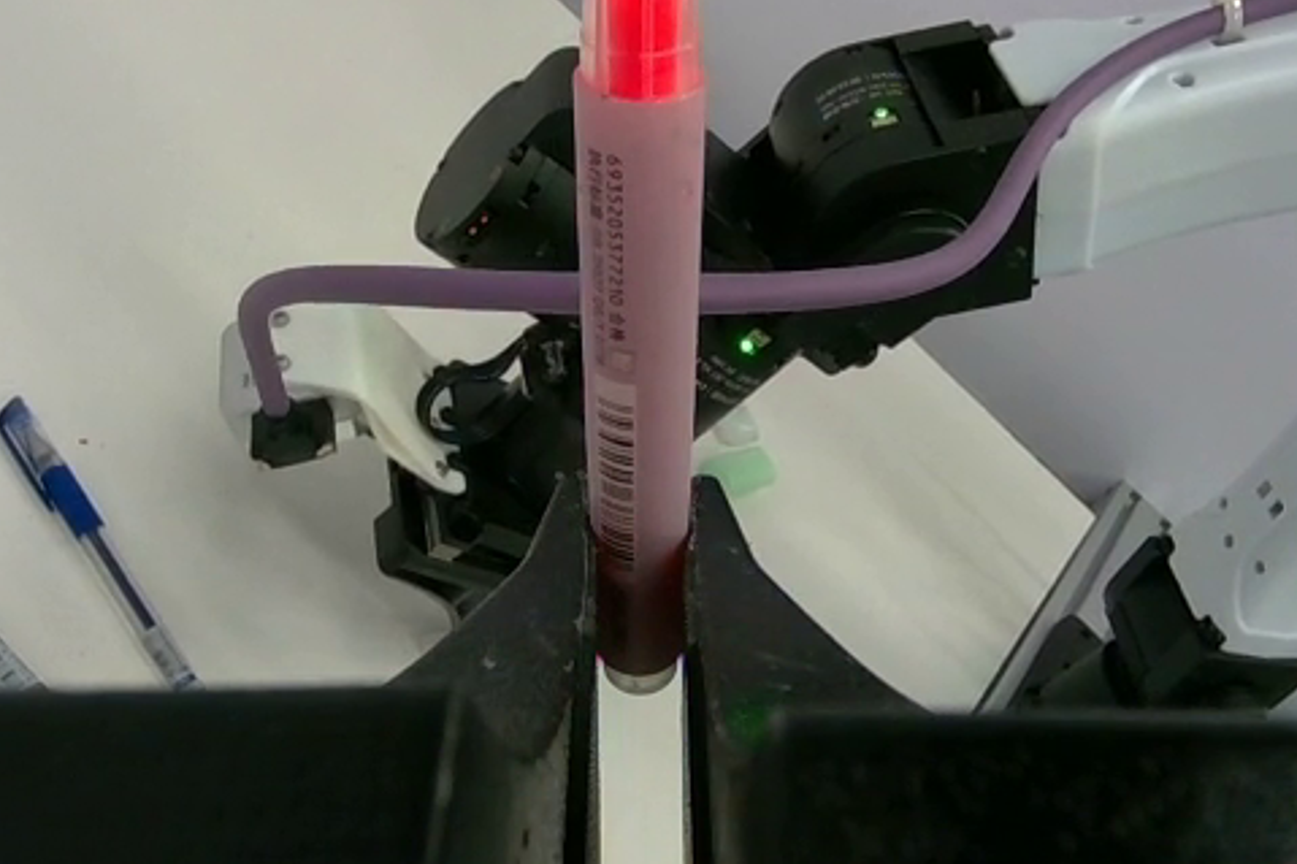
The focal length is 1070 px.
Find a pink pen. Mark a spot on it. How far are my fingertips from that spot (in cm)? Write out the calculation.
Where the fingertips would meet: pixel (642, 500), depth: about 14.9 cm
Pink pen: pixel (643, 85), depth: about 8.1 cm
Forward = object depth - fingertip depth = 8.1 - 14.9 = -6.8 cm
Right of the fingertips: about 0.1 cm
Down from the fingertips: about -4.0 cm
Straight-line distance = sqrt(forward^2 + right^2 + down^2) = sqrt((-6.8)^2 + 0.1^2 + (-4.0)^2) = 7.9 cm
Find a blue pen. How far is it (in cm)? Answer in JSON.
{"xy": [52, 478], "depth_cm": 39.4}
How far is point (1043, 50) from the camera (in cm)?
29.5
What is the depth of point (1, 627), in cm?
35.8
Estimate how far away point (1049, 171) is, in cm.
28.0
